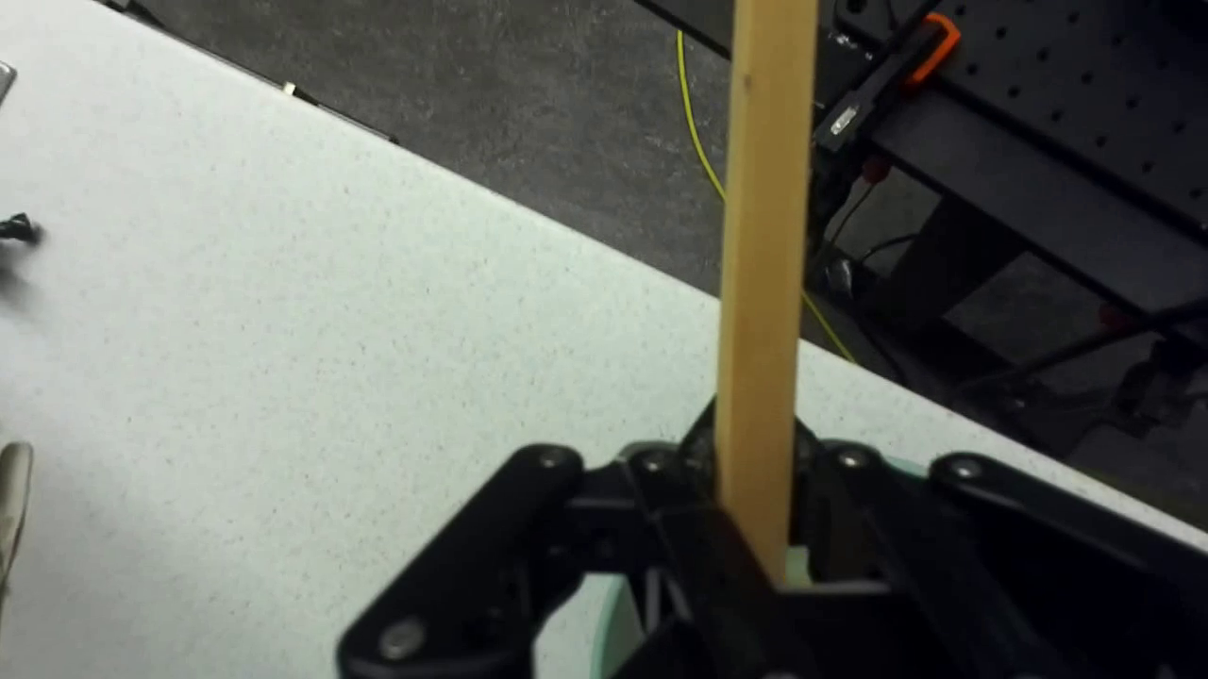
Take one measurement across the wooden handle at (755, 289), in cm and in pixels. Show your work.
Real size ~ 1.5 cm
Endpoints: (721, 287), (799, 292)
Size in the image = sqrt((799 - 721)**2 + (292 - 287)**2) = 78 px
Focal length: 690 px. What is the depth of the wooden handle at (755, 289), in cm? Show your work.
Distance from the camera = focal length * real size / size in the image = 690 * 1.5 / 78 = 13.3 cm
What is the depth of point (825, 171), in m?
0.385
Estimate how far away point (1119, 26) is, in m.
0.371
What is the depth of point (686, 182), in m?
1.254
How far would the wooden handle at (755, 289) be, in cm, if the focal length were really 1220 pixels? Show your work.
Distance from the camera = focal length * real size / size in the image = 1220 * 1.5 / 78 = 23.5 cm
